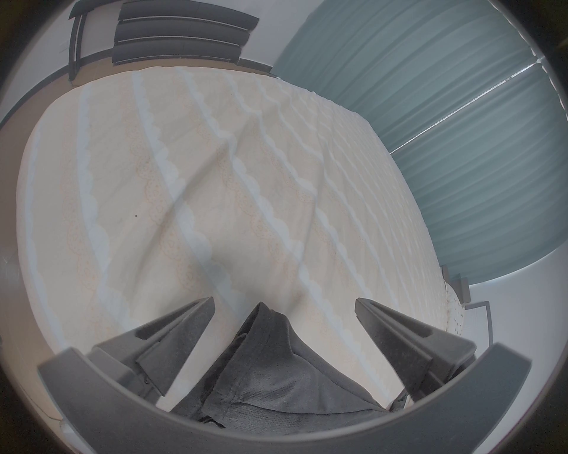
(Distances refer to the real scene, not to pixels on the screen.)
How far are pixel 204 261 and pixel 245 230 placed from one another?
0.05m

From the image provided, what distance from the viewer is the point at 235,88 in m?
0.21

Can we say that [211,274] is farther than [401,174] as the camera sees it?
No

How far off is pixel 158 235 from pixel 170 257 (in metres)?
0.02

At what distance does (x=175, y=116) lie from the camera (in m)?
0.13

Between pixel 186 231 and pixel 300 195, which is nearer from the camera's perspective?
pixel 186 231

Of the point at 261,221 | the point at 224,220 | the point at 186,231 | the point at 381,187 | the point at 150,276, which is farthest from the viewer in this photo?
the point at 381,187

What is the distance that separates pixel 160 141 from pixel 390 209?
54.0 centimetres

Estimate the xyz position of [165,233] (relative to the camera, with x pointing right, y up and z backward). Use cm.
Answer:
(-9.0, -0.6, -10.0)

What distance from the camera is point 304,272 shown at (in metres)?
0.16

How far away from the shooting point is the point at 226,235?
0.430ft

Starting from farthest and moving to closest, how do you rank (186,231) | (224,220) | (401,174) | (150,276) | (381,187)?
(401,174) → (381,187) → (224,220) → (186,231) → (150,276)

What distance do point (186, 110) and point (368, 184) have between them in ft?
1.36

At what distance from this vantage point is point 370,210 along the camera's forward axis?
12.31 inches

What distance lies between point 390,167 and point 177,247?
92.3 centimetres

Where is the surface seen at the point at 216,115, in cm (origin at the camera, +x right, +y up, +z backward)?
(-9.1, 15.1, -17.1)

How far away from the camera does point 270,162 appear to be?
0.640ft

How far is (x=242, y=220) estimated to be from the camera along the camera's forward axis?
5.67 inches

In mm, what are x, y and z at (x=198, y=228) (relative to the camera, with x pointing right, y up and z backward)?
(-71, -1, -118)

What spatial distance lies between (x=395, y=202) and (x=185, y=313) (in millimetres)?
628

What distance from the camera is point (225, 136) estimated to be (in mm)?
161

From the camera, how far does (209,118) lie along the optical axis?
163mm

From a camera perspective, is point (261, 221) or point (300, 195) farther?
point (300, 195)
